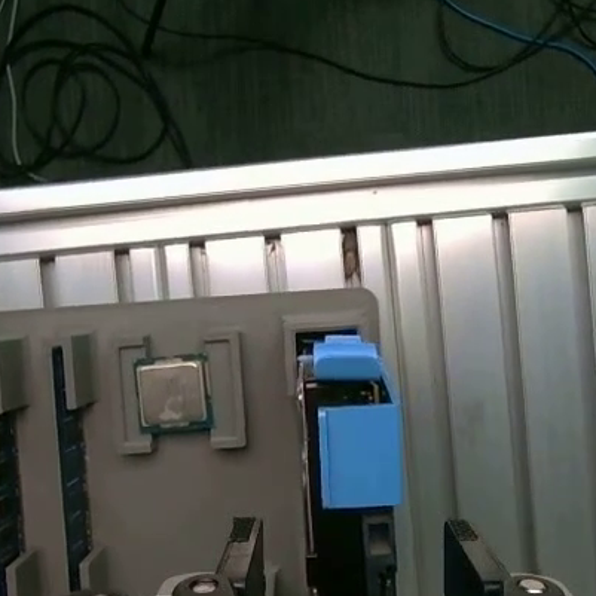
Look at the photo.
Q1. Is the processor chip small enough across to fit a 2 cm opening?
A: Yes B: No
A1. B

Q2. In three-dimensional space, how far apart are the grey parts tray at (223, 479) and the disk at (354, 449)?
A: 9.6 cm B: 5.4 cm C: 17.1 cm
A2. C

Q3. Seen from the camera, which is farther off, the disk or the grey parts tray?
A: the disk B: the grey parts tray
A3. B

